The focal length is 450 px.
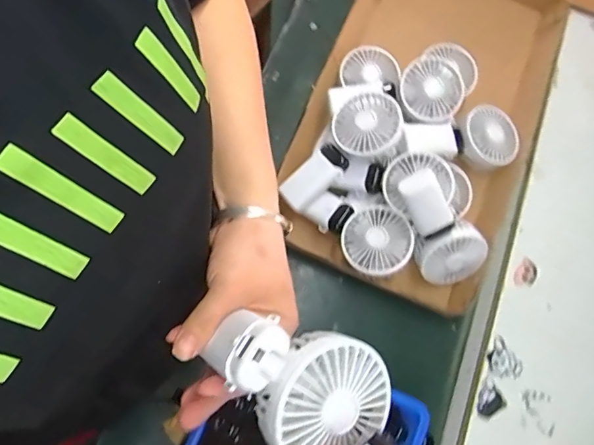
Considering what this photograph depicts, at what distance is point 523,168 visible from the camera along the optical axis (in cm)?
65.1

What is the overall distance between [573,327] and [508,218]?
0.166 metres

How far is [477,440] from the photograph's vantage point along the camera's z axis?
21.80 inches

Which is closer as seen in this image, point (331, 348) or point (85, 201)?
point (85, 201)

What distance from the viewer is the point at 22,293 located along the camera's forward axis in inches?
7.61

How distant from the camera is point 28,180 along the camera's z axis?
0.188 metres

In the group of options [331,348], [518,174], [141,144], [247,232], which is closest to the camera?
[141,144]

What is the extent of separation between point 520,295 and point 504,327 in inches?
2.00

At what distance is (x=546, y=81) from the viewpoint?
0.687 m

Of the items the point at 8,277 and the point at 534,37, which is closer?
the point at 8,277

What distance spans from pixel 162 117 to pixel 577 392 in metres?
0.611

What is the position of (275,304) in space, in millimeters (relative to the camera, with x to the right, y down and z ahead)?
(-15, 57, 311)

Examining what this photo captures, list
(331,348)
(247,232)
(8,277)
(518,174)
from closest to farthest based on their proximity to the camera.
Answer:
(8,277)
(331,348)
(247,232)
(518,174)

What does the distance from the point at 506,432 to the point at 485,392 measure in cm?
5.2

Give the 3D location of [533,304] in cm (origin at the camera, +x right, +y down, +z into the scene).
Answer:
(31.8, 11.1, 60.2)

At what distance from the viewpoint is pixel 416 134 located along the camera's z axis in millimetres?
609

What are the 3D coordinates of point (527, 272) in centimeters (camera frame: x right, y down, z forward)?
(31.7, 6.8, 61.3)

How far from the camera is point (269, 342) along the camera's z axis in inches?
10.69

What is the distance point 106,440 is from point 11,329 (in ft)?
1.319

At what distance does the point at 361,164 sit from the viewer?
0.578m

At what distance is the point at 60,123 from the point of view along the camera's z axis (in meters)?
0.191

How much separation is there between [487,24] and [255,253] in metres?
0.642

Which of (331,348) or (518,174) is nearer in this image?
(331,348)
